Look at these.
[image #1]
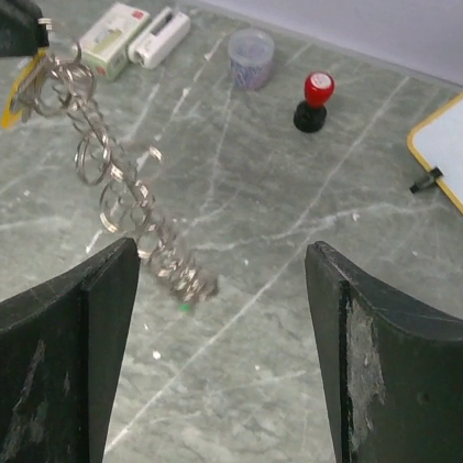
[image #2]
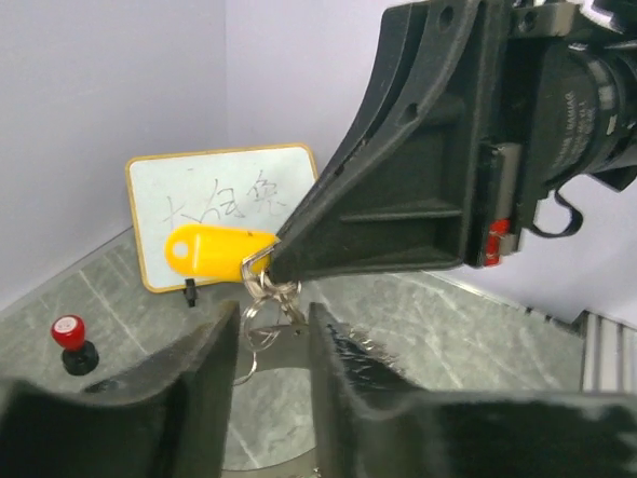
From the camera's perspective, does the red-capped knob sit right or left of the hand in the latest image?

left

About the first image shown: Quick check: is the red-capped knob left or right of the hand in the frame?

right

